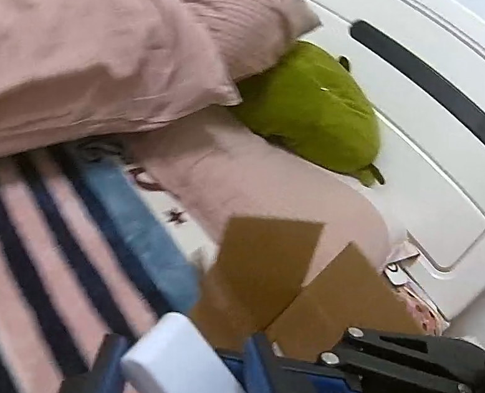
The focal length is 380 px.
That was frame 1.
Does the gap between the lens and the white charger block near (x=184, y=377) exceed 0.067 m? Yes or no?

yes

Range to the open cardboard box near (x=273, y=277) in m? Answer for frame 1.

0.350 m

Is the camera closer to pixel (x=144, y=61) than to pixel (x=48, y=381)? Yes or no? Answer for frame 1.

no

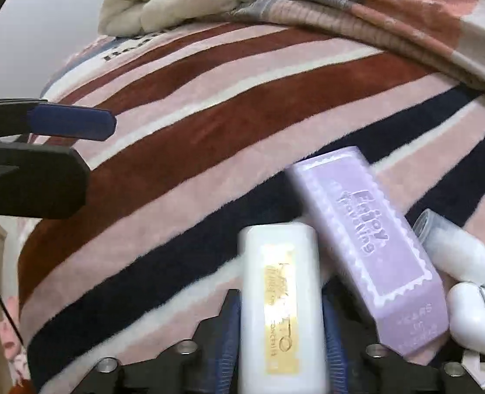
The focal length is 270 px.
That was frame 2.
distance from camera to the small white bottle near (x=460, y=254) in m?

0.099 m

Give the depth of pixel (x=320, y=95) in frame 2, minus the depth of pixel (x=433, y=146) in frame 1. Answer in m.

-0.532 m

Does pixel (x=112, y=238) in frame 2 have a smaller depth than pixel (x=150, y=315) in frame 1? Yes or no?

yes

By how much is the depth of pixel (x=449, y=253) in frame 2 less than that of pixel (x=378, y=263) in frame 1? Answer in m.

0.513 m

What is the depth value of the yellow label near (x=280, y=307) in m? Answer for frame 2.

0.100 m

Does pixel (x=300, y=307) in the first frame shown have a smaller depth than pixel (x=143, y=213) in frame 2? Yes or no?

no

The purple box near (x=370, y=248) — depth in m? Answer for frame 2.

0.099 m

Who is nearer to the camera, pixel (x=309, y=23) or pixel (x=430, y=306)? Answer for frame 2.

pixel (x=430, y=306)

